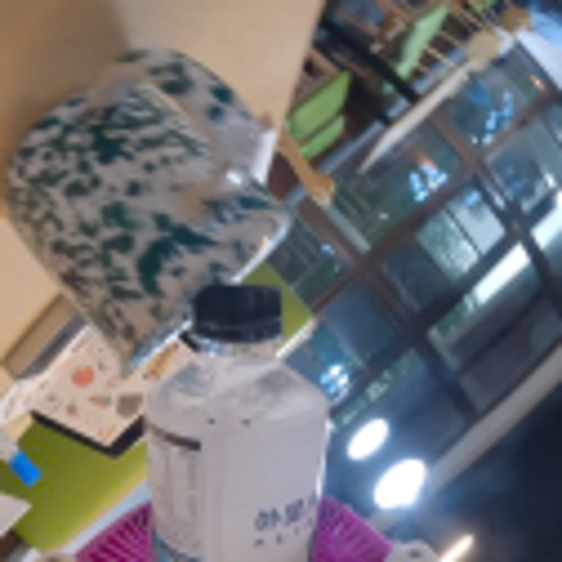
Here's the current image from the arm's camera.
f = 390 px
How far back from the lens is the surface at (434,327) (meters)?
2.888 m
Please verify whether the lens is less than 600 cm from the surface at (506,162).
yes
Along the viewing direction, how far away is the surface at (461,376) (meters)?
2.890 m
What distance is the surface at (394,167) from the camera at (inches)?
113.0 in
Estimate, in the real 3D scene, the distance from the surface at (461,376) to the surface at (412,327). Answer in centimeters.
63.0 cm
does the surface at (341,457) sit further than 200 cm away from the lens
yes
